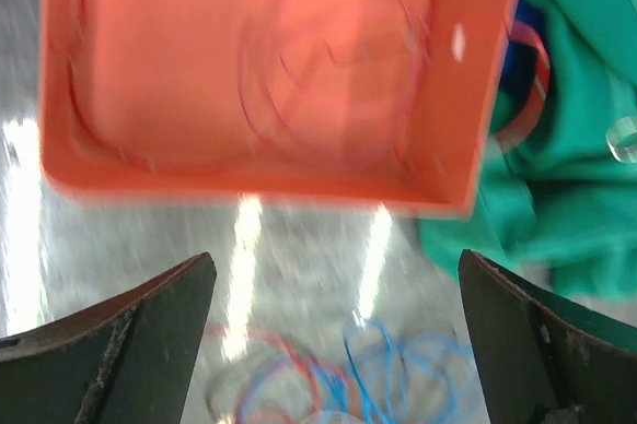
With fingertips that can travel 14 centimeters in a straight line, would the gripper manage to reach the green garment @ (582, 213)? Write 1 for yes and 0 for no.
0
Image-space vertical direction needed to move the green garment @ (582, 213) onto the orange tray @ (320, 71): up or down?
up
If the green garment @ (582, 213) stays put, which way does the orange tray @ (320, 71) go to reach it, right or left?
right
